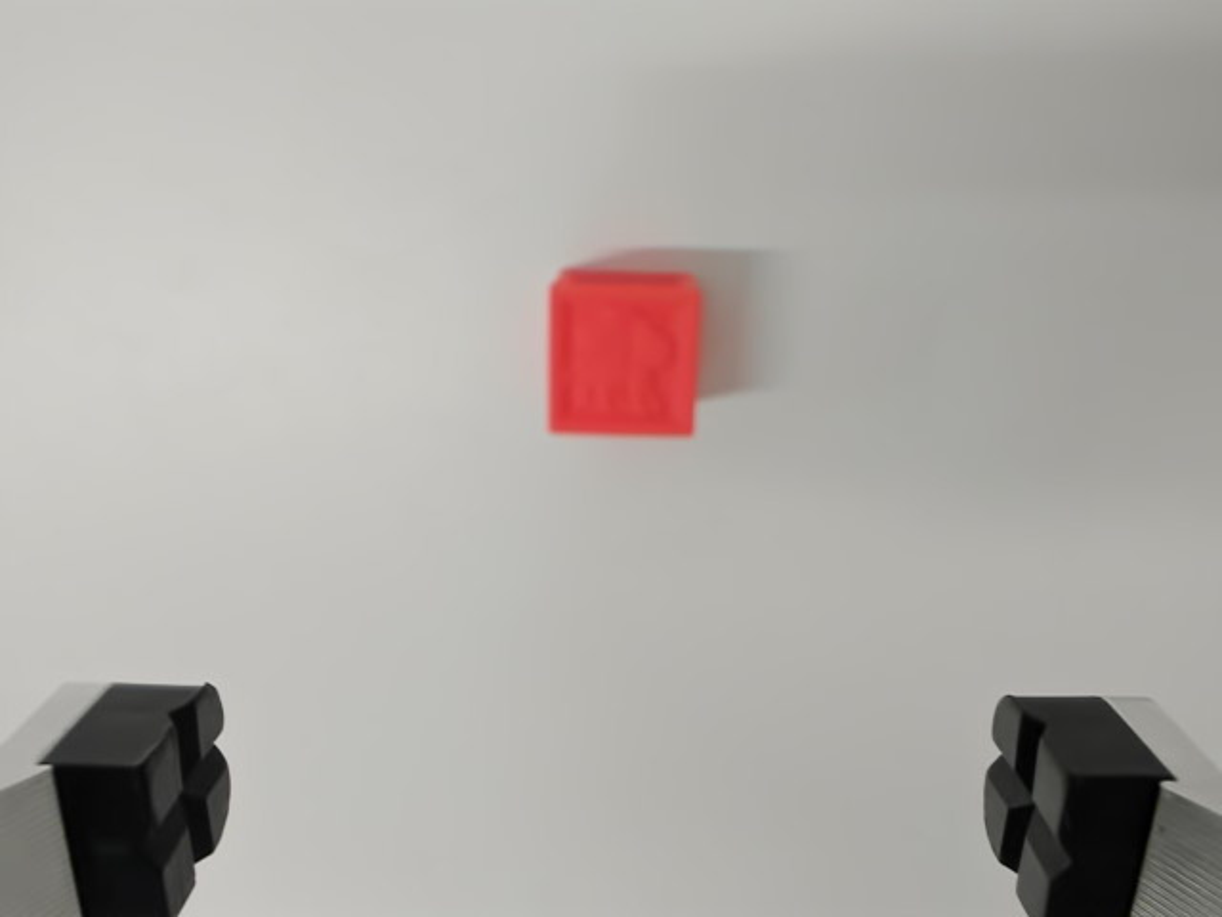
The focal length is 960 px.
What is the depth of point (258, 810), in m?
0.46
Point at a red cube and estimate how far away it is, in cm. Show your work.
Location: (625, 329)
Edge pixels: (550, 351), (697, 355)
Apparent size = sqrt((697 - 550)^2 + (355 - 351)^2) = 147 px
Real size ≈ 5.3 cm
Distance = focal length * real size / apparent size = 960 * 5.3 / 147 = 34.6 cm
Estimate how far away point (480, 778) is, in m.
0.45
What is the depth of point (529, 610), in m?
0.43
